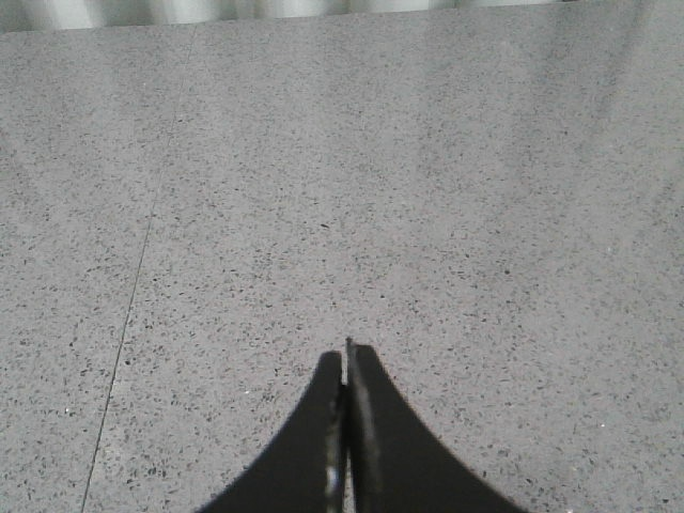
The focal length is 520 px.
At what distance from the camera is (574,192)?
15.58 inches

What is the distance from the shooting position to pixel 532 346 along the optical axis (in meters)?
0.30

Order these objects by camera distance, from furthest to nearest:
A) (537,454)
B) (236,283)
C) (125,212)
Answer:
(125,212) → (236,283) → (537,454)

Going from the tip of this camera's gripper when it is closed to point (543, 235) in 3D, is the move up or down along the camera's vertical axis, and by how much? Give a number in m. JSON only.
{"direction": "up", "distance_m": 0.038}

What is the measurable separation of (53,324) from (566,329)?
11.88 inches

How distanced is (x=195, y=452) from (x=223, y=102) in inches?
13.00

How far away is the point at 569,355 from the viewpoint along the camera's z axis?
297 mm

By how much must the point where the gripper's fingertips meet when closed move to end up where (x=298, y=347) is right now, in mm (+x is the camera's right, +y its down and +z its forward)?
(-26, 28, 185)

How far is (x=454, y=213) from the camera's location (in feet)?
1.25

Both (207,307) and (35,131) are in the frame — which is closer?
(207,307)

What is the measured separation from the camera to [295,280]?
0.34 meters

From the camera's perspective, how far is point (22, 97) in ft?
1.63

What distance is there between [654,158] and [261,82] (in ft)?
1.16

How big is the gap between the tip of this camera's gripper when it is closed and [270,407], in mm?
173

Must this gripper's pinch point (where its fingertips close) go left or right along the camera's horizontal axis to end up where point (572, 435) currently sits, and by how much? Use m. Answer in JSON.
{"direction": "right", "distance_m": 0.113}

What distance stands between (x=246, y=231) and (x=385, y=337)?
0.13 metres

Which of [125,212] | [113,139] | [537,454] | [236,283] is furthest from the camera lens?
[113,139]

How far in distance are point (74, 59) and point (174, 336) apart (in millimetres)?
387

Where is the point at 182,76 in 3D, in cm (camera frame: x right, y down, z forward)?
(-15.5, -16.6, 52.4)

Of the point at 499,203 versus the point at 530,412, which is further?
the point at 499,203

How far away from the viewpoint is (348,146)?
44.0 centimetres

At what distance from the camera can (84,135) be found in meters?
0.45

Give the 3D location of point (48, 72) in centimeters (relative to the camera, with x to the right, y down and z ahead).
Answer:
(-29.0, -17.2, 53.1)

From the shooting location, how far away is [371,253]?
35.4cm

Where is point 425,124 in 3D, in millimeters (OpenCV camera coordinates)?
(77, -105, 463)

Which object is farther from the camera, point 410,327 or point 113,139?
point 113,139

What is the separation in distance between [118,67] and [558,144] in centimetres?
42.8
